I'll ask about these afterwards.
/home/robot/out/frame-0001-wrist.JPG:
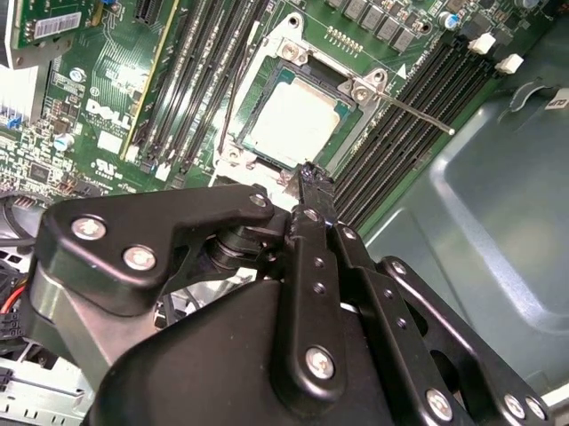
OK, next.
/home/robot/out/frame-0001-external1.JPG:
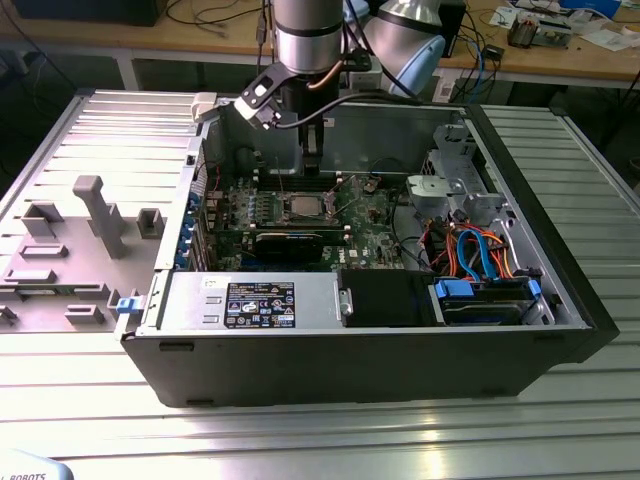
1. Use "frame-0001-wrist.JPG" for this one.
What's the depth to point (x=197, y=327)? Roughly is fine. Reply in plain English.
As far as I can tell, point (x=197, y=327) is 3 inches from the camera.
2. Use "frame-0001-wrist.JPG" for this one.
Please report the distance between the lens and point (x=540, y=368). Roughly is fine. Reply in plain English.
Looking through the camera, point (x=540, y=368) is about 5 inches away.
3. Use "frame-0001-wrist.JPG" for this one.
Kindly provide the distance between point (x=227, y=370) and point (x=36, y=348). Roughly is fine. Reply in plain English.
The real-world distance between point (x=227, y=370) and point (x=36, y=348) is approximately 10 inches.
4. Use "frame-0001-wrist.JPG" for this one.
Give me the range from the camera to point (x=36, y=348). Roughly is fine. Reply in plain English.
Point (x=36, y=348) sits 9 inches from the camera.
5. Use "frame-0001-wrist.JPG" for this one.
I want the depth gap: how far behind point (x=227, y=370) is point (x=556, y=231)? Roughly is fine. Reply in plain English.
Along the depth axis, point (x=556, y=231) lies beyond point (x=227, y=370) by 3 inches.
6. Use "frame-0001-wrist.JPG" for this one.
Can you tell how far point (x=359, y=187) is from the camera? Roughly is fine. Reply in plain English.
Point (x=359, y=187) is at a depth of 9 inches.
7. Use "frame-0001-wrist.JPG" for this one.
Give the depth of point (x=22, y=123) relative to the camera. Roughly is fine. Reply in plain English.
The camera is separated from point (x=22, y=123) by 8 inches.
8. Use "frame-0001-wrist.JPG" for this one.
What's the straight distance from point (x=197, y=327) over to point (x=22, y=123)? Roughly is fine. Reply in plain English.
The Euclidean distance from point (x=197, y=327) to point (x=22, y=123) measures 9 inches.
